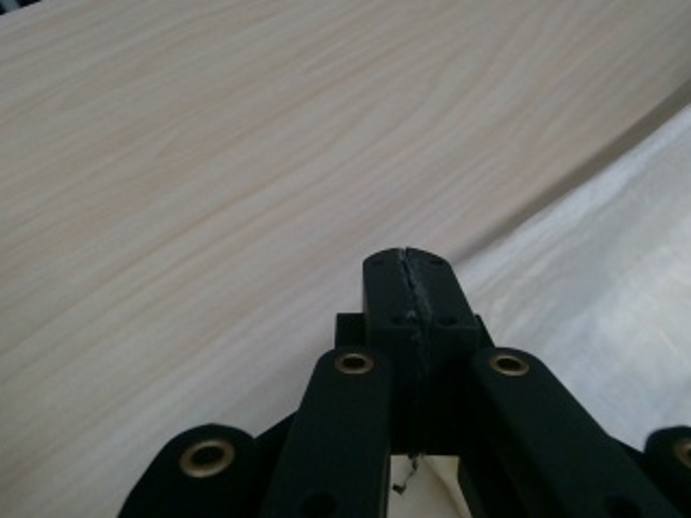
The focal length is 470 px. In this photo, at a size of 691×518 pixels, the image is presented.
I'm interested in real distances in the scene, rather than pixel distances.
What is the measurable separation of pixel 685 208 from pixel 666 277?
0.154ft

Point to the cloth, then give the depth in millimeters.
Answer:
[681,270], 207 millimeters

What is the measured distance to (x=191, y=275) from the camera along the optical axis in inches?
8.20

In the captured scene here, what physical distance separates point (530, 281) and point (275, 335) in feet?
0.37

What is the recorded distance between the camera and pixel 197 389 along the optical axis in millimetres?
181

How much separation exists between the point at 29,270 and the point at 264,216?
0.346 ft

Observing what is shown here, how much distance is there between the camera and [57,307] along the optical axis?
20.1 centimetres

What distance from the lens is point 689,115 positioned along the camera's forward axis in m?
0.26

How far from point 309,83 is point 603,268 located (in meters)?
0.19

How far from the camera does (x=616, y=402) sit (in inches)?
6.95

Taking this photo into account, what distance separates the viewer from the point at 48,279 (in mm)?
208

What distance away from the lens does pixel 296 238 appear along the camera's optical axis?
0.716ft

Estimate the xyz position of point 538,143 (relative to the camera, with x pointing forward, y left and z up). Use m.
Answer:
(0.250, -0.105, 0.063)

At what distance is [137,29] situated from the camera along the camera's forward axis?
30.7cm

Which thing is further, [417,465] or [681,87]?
[681,87]

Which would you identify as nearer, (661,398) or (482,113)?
(661,398)

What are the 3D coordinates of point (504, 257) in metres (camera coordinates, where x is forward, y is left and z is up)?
(0.211, -0.072, 0.001)

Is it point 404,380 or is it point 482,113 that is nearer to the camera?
point 404,380
